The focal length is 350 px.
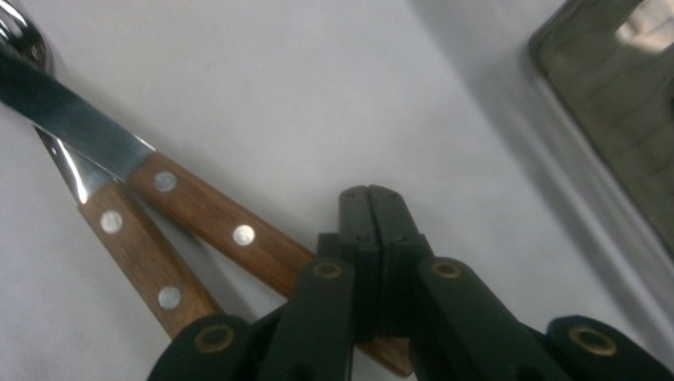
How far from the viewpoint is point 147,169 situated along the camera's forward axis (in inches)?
3.90

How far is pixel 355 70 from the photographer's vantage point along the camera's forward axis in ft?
0.39

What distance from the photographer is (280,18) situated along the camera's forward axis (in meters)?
0.12

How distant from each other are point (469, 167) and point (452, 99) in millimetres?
24

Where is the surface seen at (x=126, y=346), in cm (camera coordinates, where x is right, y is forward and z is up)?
(-6.4, 10.5, -4.8)

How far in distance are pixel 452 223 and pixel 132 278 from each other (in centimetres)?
9.7

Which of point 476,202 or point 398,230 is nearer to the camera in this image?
point 398,230

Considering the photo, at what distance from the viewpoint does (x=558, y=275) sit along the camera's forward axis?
0.11 meters

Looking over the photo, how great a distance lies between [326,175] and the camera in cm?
11.4

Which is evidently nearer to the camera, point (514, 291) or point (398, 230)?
point (398, 230)

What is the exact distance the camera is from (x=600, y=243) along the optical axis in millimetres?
113

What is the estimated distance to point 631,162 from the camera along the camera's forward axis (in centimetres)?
10.4

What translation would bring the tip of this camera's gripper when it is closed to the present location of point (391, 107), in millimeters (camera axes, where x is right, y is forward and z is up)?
(10, 5, 35)

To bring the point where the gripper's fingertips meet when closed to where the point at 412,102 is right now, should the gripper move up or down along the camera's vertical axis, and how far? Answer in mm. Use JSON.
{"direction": "up", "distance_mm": 37}

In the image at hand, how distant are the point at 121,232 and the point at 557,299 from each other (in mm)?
134

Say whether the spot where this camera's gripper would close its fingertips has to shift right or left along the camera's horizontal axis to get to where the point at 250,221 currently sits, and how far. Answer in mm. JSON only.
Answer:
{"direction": "left", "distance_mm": 33}

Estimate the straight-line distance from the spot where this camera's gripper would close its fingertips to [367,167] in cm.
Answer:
1.4

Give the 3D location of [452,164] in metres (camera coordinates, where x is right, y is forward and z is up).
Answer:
(0.039, 0.115, 0.009)

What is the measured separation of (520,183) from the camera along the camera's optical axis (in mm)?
115

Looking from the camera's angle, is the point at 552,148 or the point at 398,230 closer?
the point at 398,230

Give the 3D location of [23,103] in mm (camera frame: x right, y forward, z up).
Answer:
(-94, 103, 26)

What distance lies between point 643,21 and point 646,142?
0.03 meters

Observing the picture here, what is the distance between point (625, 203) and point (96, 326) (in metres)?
0.17

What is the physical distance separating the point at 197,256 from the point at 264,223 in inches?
1.10

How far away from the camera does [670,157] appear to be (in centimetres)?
9.3
